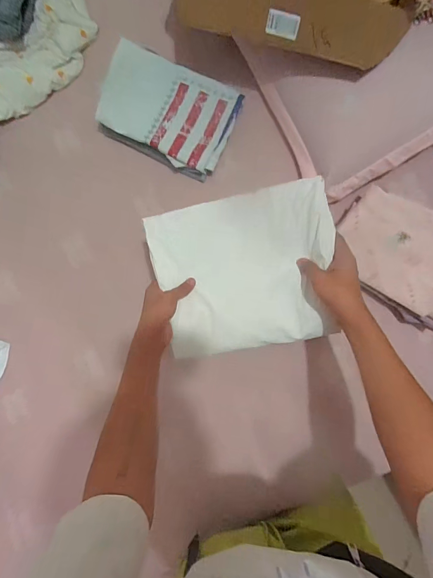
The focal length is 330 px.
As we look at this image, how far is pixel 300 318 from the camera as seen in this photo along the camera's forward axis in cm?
52.5

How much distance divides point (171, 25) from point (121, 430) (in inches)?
31.07

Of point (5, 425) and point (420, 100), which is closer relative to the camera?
point (420, 100)

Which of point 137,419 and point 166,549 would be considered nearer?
point 137,419

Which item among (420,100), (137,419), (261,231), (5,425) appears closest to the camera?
(137,419)

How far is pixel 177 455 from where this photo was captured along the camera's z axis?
639 millimetres

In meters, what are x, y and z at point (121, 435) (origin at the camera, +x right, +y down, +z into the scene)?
(-0.112, 0.172, 0.392)

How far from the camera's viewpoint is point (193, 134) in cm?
65.0

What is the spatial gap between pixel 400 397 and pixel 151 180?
0.583 m

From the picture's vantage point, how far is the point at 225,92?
25.24 inches

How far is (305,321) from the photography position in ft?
1.716

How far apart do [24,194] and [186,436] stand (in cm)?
60.9

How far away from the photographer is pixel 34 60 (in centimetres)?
69.9

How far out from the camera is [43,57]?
2.299 feet

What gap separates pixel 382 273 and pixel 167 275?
1.217 ft

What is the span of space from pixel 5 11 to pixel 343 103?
668 mm

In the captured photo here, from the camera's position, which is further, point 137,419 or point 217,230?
point 217,230

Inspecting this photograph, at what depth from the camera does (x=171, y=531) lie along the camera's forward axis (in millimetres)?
599

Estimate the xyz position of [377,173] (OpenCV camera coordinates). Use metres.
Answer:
(0.287, -0.207, 0.592)

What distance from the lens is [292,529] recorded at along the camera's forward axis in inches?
22.77

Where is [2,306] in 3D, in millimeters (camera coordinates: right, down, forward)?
(-478, 38, 740)

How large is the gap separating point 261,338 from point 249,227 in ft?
0.600

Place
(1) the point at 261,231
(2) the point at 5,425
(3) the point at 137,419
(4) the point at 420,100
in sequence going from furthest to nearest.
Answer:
(2) the point at 5,425 → (4) the point at 420,100 → (1) the point at 261,231 → (3) the point at 137,419
